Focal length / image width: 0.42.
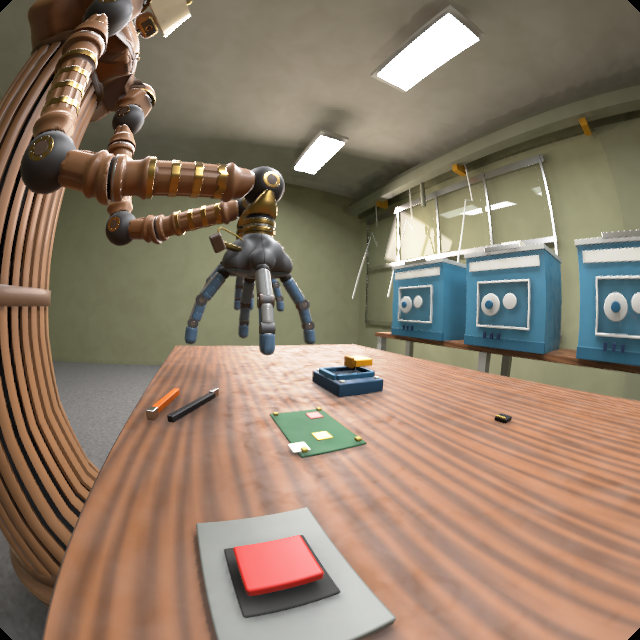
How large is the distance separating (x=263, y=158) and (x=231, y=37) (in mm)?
2408

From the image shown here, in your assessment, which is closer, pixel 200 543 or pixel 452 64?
pixel 200 543

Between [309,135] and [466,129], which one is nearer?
[466,129]

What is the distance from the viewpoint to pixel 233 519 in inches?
6.44

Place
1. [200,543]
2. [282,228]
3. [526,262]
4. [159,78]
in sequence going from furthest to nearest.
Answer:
[282,228] > [159,78] > [526,262] > [200,543]

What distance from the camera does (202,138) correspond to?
299.9 cm

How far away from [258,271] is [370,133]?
3675 mm

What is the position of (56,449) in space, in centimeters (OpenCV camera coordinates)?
(-67.6, 33.2, 38.5)

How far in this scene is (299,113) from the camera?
2.636 meters

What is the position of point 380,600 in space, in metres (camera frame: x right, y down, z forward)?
(0.035, 0.165, 0.092)

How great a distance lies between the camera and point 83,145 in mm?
2309

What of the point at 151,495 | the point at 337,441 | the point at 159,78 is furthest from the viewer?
the point at 159,78

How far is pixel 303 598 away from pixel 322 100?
139.65 inches

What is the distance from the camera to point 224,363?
2.540 feet

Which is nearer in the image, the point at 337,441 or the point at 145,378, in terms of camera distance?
the point at 337,441

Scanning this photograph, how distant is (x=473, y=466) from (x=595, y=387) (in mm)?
2749

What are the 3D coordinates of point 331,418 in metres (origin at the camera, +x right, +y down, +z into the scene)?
(0.018, 0.152, 0.394)

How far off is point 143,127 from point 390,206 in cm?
423.3

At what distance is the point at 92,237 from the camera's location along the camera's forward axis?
323.3 centimetres

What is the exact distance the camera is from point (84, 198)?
3.064 m

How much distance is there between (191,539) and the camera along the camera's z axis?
131 mm

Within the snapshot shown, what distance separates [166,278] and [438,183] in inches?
178.25

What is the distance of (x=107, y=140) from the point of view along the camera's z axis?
243.1cm
